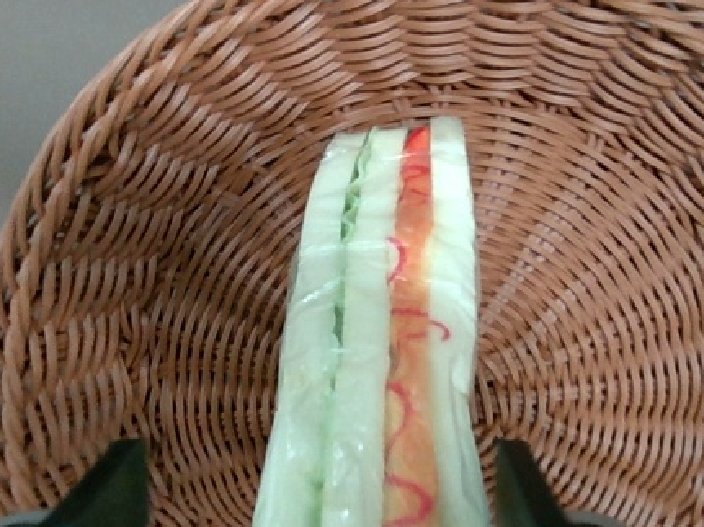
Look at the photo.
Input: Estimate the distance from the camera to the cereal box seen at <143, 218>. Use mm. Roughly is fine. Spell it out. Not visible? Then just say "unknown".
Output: unknown
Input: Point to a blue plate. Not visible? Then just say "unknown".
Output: unknown
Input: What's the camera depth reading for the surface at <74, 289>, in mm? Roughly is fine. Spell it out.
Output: Two hundred fifteen millimetres.
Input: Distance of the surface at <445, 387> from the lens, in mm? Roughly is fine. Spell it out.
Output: One hundred forty-nine millimetres.
